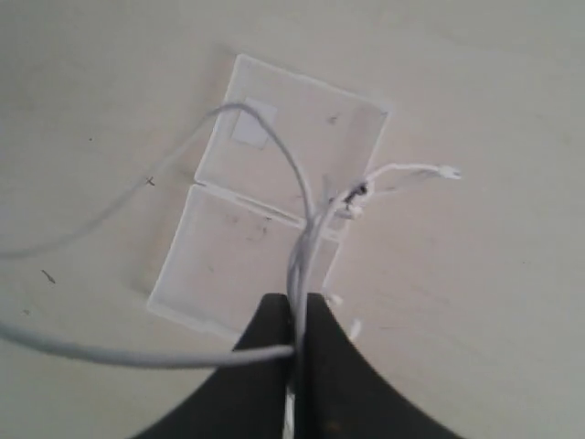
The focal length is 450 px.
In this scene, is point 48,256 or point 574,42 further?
point 48,256

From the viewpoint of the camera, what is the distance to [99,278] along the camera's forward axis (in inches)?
13.31

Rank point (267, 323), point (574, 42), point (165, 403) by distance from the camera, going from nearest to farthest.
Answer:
1. point (267, 323)
2. point (574, 42)
3. point (165, 403)

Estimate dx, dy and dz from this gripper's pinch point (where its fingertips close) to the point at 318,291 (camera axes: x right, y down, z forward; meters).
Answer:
(0.020, 0.030, 0.192)

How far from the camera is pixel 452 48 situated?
0.30m

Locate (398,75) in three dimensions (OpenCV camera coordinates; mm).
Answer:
(73, -86, 310)

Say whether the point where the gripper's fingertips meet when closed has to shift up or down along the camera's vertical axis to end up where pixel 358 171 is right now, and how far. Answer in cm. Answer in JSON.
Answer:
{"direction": "up", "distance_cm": 5.3}

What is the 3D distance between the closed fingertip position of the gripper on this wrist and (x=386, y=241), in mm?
198

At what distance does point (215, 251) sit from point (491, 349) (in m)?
0.20

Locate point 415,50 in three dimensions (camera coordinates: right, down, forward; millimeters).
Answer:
(85, -103, 309)

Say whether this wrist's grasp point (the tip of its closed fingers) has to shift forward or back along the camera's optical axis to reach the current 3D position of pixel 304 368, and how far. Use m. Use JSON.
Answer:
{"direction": "back", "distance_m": 0.028}

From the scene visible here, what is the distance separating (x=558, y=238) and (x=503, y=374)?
9.4cm

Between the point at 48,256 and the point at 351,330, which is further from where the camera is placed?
the point at 48,256

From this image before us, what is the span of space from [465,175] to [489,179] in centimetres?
1.5

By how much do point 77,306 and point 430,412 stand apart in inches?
10.32

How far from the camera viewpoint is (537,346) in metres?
0.29

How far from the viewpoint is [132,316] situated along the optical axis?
333 mm

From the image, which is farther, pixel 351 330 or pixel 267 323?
pixel 351 330

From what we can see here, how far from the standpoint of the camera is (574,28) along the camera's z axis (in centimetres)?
29.4

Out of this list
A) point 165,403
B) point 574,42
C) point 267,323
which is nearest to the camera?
point 267,323

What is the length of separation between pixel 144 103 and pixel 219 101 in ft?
0.19

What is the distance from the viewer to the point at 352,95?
0.31 m

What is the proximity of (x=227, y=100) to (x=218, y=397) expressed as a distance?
27.8 centimetres

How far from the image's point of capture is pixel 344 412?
6.7 cm

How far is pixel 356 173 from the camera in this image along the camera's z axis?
311mm

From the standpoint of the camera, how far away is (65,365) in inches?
13.43

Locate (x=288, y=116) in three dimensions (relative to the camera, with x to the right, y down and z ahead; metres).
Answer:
(-0.002, -0.060, 0.319)
